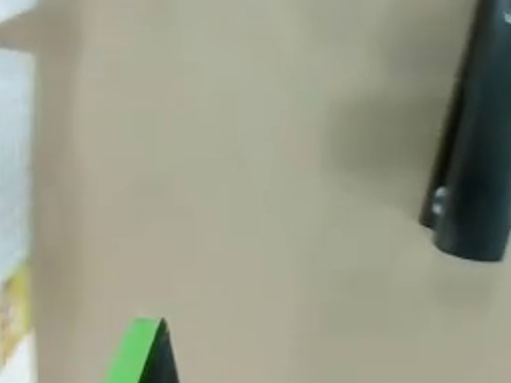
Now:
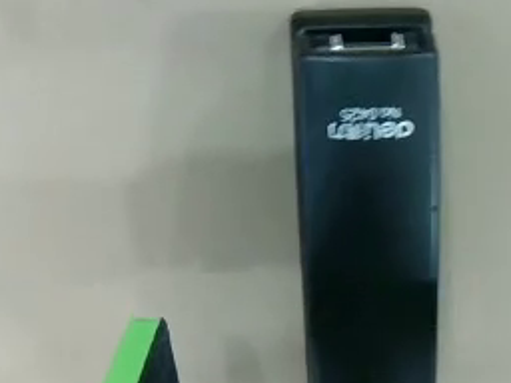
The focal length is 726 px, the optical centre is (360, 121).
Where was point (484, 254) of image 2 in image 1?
out of view
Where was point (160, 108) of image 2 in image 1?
[395, 7]
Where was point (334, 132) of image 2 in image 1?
[507, 18]
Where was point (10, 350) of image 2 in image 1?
[229, 147]
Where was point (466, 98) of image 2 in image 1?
out of view
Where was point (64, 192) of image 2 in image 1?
[318, 43]
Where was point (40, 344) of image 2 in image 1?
[254, 145]
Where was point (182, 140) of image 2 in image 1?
[401, 28]
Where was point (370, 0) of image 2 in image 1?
out of view
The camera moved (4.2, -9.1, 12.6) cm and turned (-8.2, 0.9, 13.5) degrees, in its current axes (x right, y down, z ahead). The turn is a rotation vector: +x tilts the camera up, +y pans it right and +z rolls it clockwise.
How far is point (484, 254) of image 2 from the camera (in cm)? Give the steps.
Same point in image 1: out of view, so can't triangulate
Depth by eye ~ 19.5 cm
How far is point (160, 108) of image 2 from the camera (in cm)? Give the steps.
Same point in image 1: (395, 7)
Lens distortion: too large to triangulate
Depth by eye ~ 17.3 cm
